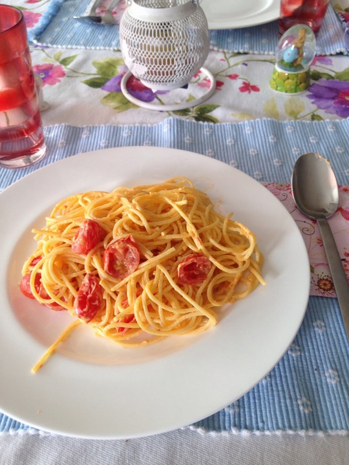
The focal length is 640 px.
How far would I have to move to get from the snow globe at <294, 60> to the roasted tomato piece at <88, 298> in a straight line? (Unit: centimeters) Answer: 32
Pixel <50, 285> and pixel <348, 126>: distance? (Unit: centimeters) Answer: 31
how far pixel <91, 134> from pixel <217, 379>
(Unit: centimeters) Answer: 29
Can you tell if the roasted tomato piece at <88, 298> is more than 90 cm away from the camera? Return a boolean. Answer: False
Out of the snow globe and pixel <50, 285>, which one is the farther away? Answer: snow globe
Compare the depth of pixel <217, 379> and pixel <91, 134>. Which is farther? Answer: pixel <91, 134>
